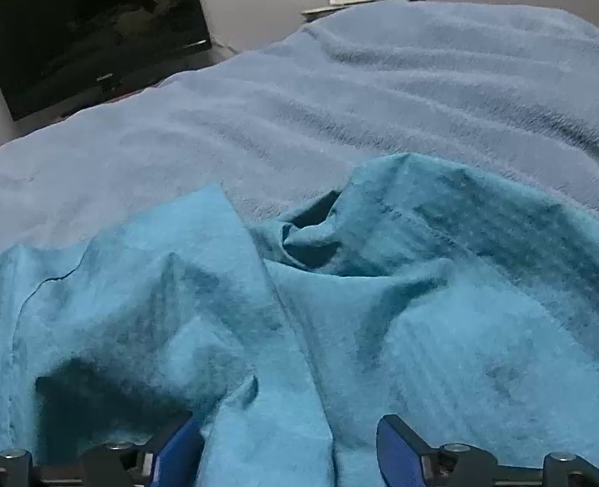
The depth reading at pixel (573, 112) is 323 millimeters.
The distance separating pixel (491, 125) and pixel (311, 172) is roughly 148 millimeters.
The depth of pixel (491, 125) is 351 millimeters.
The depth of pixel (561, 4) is 1781 millimeters.
